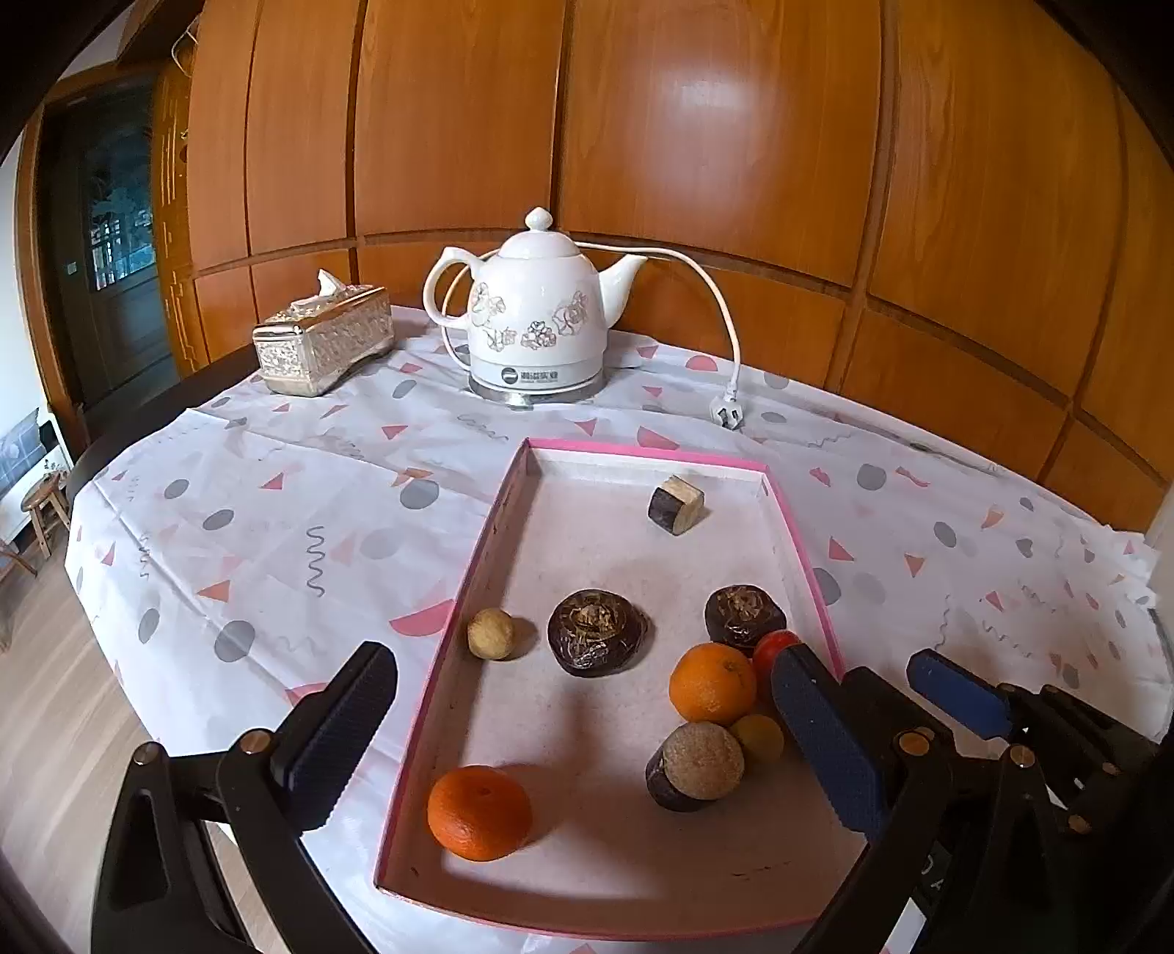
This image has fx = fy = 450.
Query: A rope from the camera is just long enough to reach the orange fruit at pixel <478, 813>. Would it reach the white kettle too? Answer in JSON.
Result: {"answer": "no"}
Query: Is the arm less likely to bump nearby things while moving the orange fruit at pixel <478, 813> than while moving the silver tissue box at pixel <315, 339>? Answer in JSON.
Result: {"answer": "yes"}
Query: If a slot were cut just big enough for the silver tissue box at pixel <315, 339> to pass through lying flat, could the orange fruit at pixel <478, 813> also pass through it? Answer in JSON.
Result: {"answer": "yes"}
